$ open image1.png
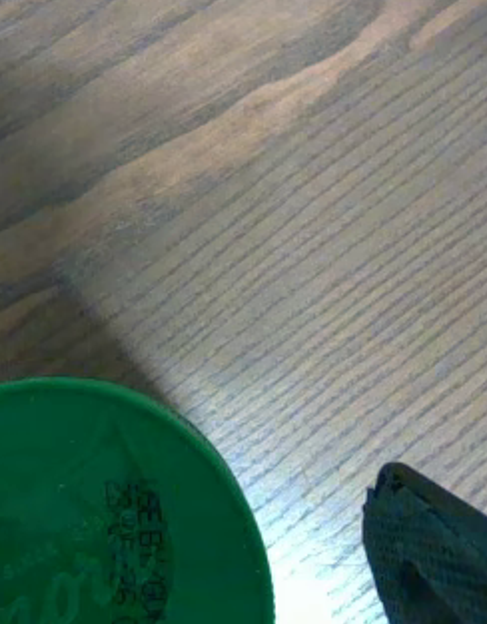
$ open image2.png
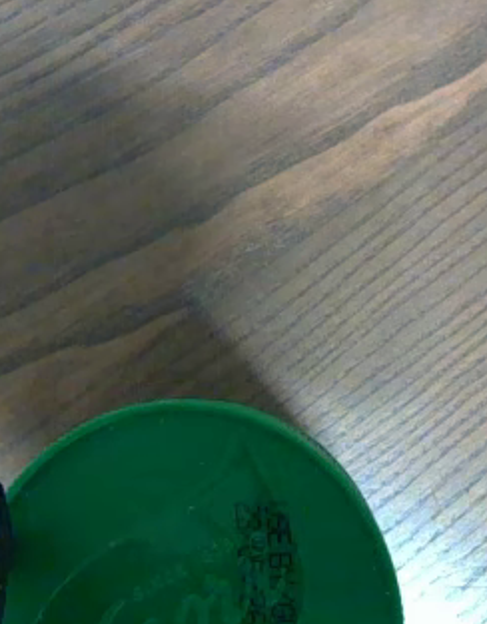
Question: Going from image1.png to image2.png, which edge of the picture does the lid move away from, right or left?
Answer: Left

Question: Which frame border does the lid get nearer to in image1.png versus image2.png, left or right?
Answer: Left

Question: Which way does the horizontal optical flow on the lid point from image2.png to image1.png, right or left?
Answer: Left

